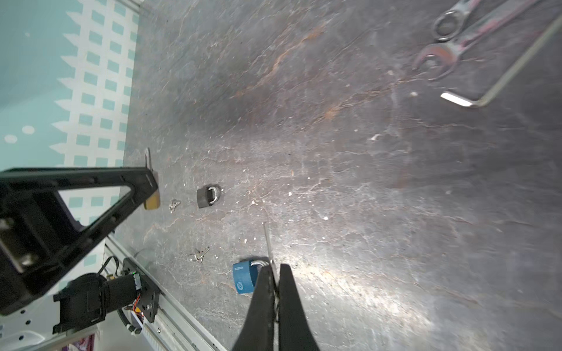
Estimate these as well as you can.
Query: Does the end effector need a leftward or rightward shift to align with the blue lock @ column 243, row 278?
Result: Left.
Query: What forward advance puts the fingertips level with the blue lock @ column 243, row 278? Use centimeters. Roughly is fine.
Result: 11 cm.
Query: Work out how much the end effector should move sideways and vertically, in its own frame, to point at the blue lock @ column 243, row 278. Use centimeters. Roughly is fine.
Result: Left 4 cm and down 16 cm.
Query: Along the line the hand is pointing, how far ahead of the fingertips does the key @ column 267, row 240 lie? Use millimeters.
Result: 130 mm.
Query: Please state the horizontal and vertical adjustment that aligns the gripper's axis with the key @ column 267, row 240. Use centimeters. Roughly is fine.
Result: Left 1 cm and down 11 cm.
